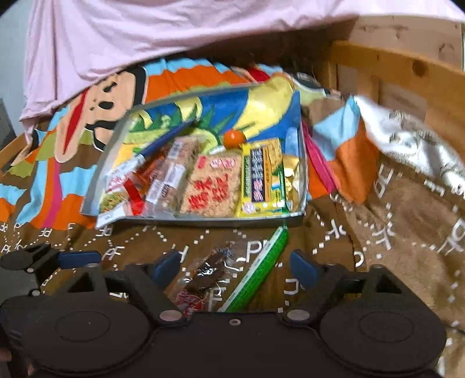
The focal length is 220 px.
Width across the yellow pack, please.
5.1 cm
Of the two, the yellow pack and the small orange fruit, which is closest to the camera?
The yellow pack
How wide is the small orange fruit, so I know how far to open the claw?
3.2 cm
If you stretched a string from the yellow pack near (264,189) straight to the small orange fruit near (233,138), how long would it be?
9.7 cm
